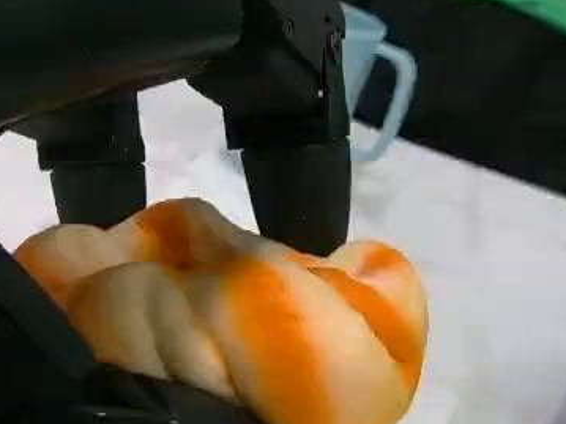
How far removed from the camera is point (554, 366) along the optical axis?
0.960 ft

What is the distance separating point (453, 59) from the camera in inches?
25.58

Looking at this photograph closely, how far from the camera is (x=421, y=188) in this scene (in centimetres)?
43.2

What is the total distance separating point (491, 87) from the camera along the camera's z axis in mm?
652

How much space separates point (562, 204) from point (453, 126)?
0.695 feet

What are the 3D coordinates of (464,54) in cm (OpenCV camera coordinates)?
(18.6, -16.3, 64.8)

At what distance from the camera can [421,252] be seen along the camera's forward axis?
13.94 inches

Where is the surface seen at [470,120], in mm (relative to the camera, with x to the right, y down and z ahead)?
(197, -97, 664)

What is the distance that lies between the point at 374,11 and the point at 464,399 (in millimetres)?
486

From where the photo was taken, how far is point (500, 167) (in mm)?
677

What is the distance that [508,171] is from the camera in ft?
2.22

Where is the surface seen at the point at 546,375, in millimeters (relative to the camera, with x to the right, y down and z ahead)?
(119, 74, 285)

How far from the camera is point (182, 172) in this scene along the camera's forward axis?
0.37 metres

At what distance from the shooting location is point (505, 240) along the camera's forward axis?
0.40 m
